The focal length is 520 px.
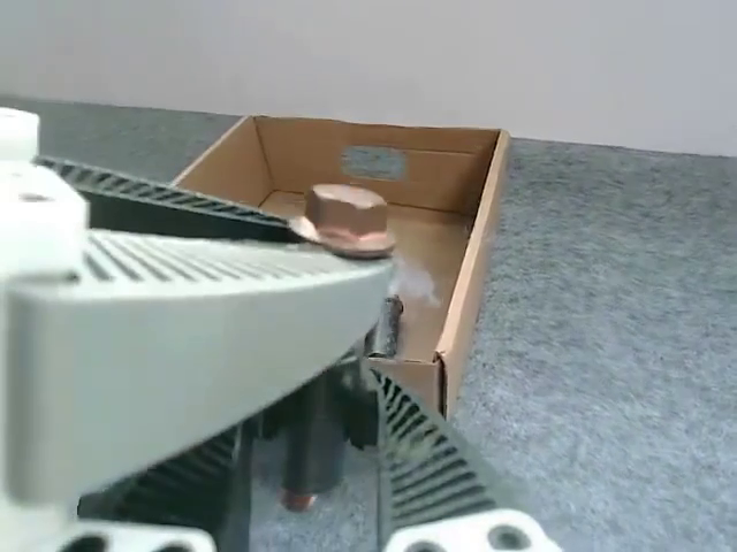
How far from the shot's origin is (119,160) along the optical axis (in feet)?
1.626

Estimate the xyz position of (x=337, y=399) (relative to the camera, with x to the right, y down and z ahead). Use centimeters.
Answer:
(-0.8, 2.5, 10.6)

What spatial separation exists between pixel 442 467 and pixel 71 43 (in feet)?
2.066

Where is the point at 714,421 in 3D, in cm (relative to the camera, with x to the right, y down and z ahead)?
(15.9, 6.9, 24.5)

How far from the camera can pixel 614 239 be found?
1.157 ft

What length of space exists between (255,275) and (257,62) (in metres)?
0.482

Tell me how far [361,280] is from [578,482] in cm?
19.2

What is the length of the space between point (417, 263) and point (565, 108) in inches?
8.11

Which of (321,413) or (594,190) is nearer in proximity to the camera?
(321,413)

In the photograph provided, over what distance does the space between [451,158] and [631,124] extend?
0.180 meters

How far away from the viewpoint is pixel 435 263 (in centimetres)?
34.4

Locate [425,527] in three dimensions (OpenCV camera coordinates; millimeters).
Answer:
(7, 36, 76)

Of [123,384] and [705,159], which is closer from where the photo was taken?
[123,384]

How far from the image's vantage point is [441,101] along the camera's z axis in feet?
1.519

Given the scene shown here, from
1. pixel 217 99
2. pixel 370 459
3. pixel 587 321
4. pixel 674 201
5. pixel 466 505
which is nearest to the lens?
pixel 466 505

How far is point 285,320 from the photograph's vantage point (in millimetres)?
68

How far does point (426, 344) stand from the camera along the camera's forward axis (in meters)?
0.294

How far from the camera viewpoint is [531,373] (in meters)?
0.274

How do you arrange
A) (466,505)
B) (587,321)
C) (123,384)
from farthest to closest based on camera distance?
(587,321)
(466,505)
(123,384)

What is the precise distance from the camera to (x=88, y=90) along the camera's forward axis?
1.911 feet

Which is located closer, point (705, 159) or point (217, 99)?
point (705, 159)

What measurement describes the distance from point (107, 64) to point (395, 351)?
47.4cm

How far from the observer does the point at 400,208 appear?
1.289 feet
